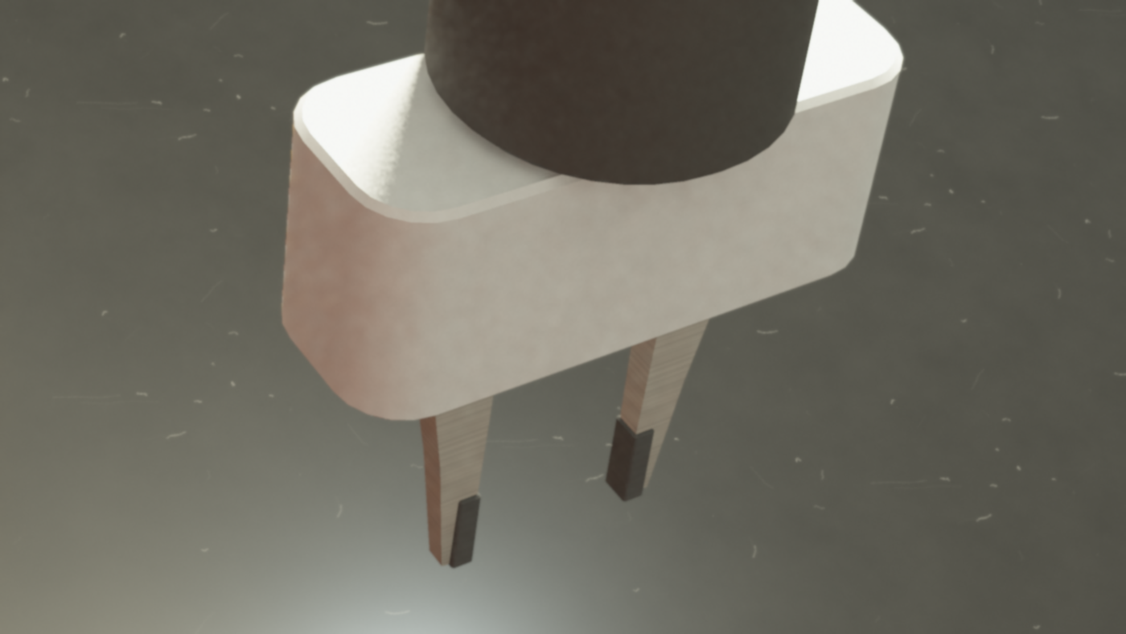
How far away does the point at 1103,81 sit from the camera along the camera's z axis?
83.29 inches

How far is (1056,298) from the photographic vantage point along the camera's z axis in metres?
1.921

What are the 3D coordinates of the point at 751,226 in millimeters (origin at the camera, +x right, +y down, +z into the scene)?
(38, -18, 529)

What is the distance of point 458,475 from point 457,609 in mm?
1042

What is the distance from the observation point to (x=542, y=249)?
1.626 ft

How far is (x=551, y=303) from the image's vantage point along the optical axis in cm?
50.7

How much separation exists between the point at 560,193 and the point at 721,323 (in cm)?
133.3

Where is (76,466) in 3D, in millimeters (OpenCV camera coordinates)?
(-298, 91, 1594)

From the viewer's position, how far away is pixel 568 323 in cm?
51.4

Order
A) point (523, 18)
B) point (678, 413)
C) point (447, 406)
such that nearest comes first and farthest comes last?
point (523, 18) < point (447, 406) < point (678, 413)

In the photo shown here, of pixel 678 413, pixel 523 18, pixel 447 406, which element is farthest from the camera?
pixel 678 413

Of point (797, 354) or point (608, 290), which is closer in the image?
point (608, 290)

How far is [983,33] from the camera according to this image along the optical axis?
212.0 centimetres

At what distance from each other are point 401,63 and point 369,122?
0.81 inches

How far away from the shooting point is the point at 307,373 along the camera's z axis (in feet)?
5.548

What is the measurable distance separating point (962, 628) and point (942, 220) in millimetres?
384

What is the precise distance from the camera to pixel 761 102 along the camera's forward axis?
0.484 meters

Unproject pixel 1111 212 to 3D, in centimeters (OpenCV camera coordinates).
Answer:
(42.1, -8.0, 200.4)

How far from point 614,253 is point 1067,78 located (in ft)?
5.434

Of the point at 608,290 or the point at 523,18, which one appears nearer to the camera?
the point at 523,18

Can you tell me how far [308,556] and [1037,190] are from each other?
70.5 centimetres

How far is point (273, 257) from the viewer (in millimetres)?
1754
